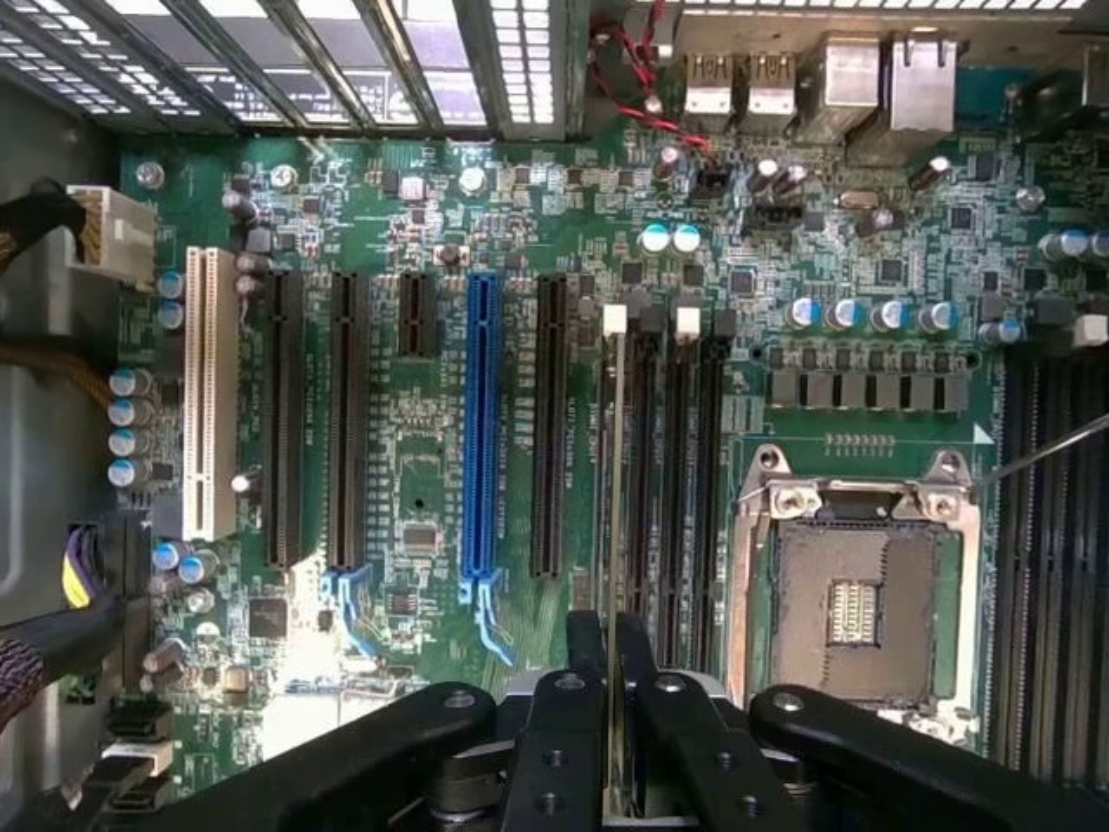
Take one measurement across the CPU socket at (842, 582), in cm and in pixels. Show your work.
Physical size ≈ 7.7 cm
Opposite edges: (731, 578), (978, 588)
Size in the image = sqrt((978 - 731)^2 + (588 - 578)^2) = 247 px
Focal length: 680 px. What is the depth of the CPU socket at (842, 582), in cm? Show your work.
Depth = focal length * physical size / size in the image = 680 * 7.7 / 247 = 21.2 cm
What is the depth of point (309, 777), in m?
0.081
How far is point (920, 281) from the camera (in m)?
0.208
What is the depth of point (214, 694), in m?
0.214
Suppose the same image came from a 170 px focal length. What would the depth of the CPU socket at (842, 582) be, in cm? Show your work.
Depth = focal length * physical size / size in the image = 170 * 7.7 / 247 = 5.3 cm
